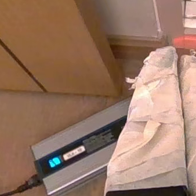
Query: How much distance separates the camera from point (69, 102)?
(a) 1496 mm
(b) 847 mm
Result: (b) 847 mm
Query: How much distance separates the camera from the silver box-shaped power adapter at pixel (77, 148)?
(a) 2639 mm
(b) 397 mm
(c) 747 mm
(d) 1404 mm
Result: (c) 747 mm
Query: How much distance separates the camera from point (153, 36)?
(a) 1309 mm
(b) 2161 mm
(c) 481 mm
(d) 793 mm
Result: (d) 793 mm
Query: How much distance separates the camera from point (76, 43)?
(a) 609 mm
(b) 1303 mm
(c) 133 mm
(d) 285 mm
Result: (a) 609 mm
